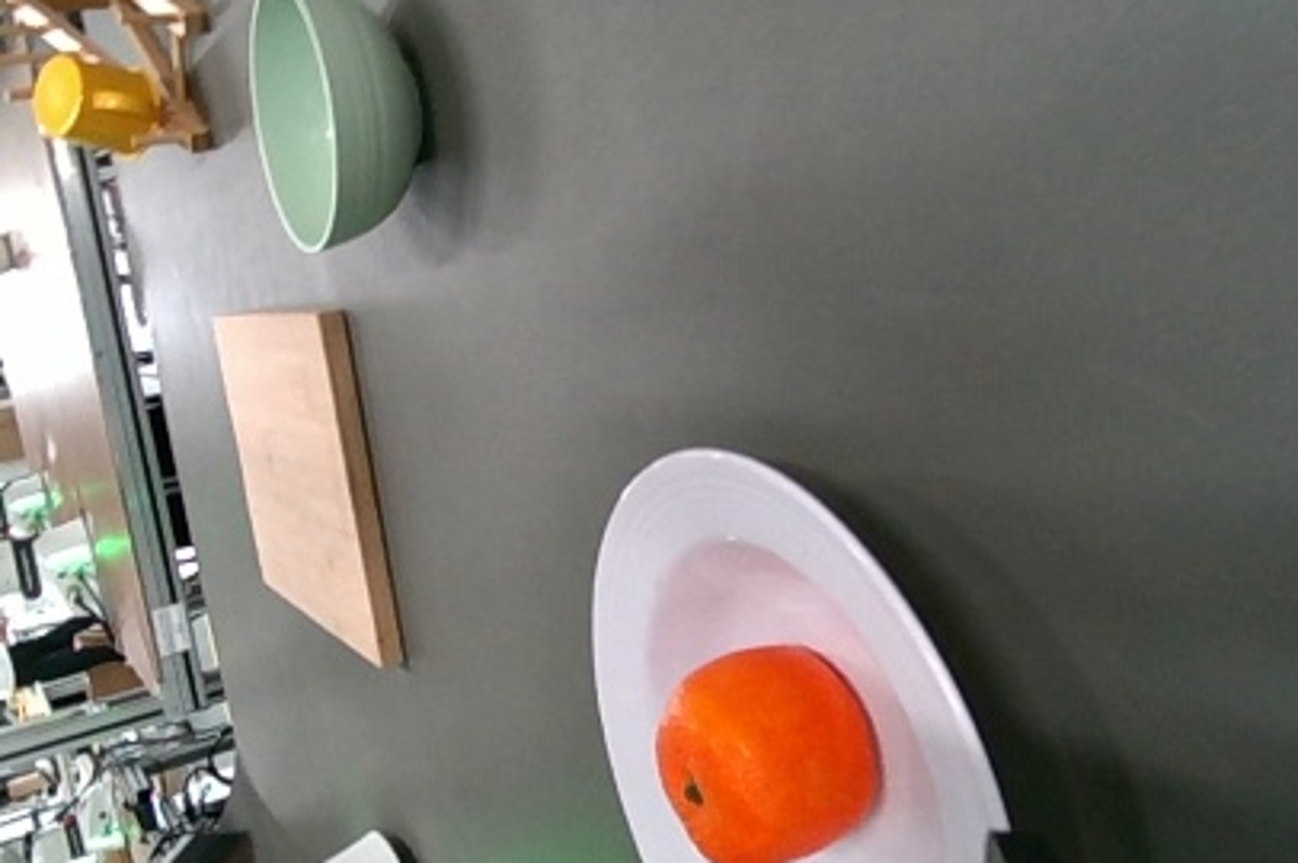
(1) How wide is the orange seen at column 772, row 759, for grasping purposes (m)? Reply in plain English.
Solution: The span of the orange seen at column 772, row 759 from edge to edge is 0.065 meters.
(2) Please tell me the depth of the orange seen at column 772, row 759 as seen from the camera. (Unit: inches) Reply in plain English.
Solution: The depth of the orange seen at column 772, row 759 is 14.3 inches.
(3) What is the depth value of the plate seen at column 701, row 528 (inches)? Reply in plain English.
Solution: The z-distance from the camera to the plate seen at column 701, row 528 is 16.0 inches.
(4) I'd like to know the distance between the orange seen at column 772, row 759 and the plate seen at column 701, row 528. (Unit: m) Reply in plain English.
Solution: The 3D distance between the orange seen at column 772, row 759 and the plate seen at column 701, row 528 comes to 0.080 meters.
